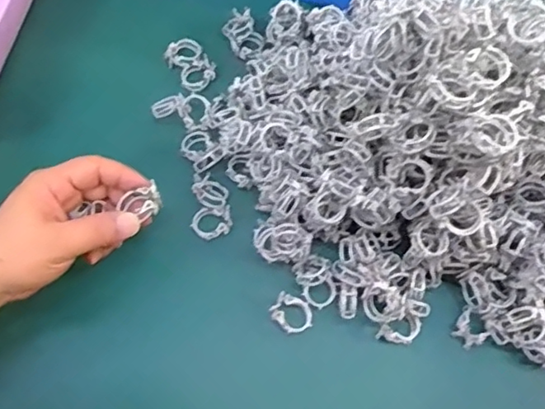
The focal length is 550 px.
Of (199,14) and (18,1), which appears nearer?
(18,1)

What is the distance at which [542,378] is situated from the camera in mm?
407

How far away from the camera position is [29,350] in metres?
0.394

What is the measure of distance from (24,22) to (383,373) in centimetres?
44.0

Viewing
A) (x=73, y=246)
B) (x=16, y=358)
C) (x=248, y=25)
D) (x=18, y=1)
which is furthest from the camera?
(x=248, y=25)

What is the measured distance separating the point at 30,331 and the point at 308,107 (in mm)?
269

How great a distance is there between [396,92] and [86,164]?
21.6cm

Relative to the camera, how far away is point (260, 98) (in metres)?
0.451

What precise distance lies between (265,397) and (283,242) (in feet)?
0.373

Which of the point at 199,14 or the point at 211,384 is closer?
the point at 211,384

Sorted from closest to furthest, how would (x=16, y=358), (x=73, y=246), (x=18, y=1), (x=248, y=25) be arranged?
(x=73, y=246)
(x=16, y=358)
(x=18, y=1)
(x=248, y=25)

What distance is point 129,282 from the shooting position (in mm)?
424

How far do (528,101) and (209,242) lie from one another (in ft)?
0.813

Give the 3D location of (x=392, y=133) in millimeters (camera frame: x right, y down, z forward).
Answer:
(81, -48, 369)

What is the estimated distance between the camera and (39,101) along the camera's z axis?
478 mm

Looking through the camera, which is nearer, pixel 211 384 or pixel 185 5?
pixel 211 384

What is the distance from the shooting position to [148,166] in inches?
18.04

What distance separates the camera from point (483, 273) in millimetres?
406

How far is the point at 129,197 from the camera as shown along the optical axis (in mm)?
375

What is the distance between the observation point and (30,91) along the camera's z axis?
48.0 centimetres

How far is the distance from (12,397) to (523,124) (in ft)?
1.267

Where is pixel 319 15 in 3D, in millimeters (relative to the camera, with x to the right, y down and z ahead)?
(40, -162, 467)

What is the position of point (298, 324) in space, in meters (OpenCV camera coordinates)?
(0.020, 0.090, 0.408)
